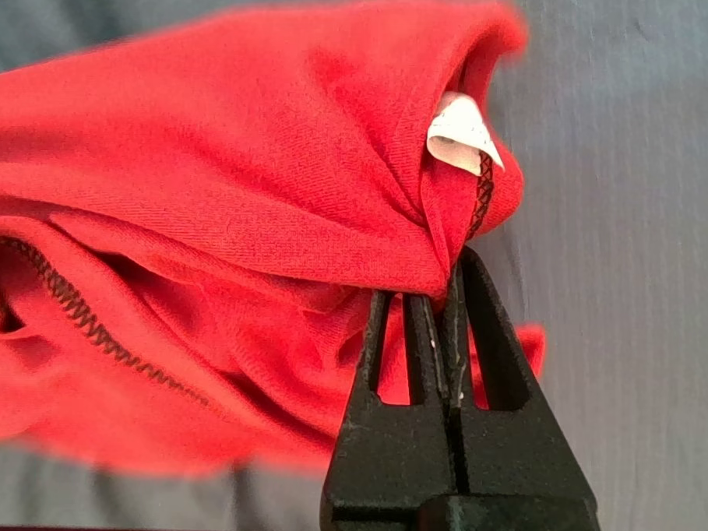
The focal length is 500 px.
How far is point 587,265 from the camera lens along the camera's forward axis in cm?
20.0

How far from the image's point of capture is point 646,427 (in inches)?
8.05

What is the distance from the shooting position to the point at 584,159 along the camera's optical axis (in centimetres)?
19.5

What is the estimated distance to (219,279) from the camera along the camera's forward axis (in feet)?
0.504

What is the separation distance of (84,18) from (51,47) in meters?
0.018

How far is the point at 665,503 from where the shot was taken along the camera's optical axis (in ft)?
0.685

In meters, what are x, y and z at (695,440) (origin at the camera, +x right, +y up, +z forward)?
(0.144, -0.074, 0.202)

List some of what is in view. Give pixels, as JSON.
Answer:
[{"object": "small white tag", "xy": [459, 135]}, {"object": "shirt", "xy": [197, 244]}]

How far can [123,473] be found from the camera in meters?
0.237

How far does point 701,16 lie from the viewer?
18.3cm

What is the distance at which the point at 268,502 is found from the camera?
0.236 metres

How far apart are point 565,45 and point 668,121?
0.050 meters

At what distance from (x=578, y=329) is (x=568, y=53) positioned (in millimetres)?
110

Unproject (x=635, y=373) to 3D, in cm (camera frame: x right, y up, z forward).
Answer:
(11.7, -4.5, 20.2)
